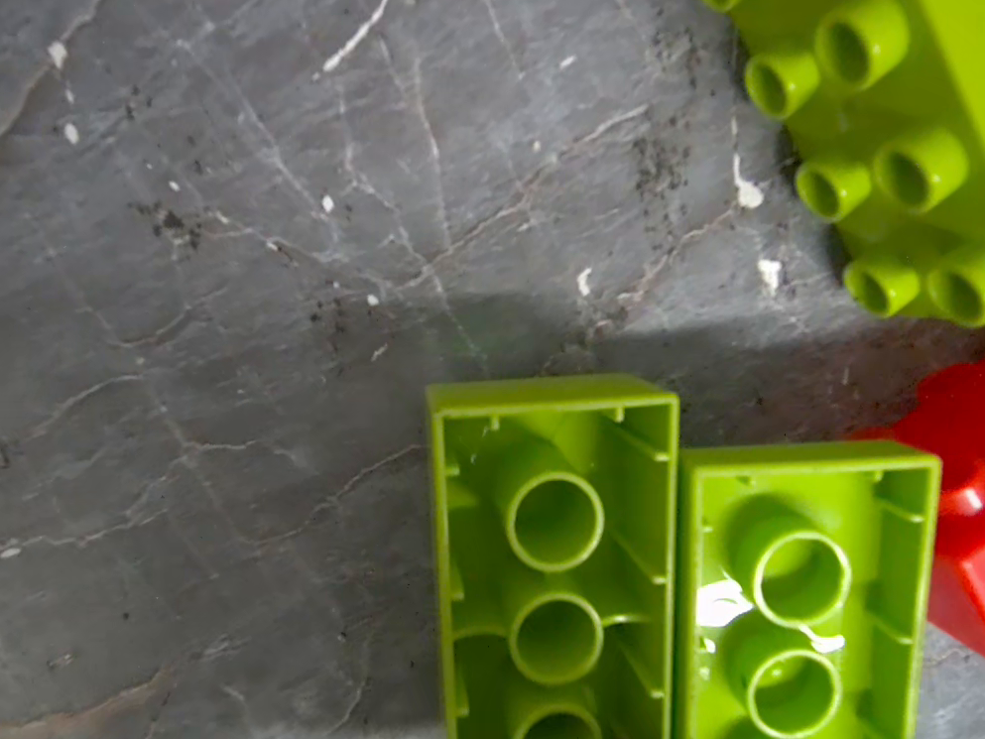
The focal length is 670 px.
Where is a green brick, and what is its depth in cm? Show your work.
Pixel: (805, 534)
Opposite edges: (676, 675), (917, 681)
Apparent span = √((917 − 676)² + (681 − 675)²) = 241 px
Actual span ≈ 3.3 cm
Depth = focal length × actual span ÷ apparent span = 670 × 3.3 ÷ 241 = 9.2 cm
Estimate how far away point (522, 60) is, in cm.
9.8
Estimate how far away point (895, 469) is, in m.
0.089
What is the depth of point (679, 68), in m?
0.100
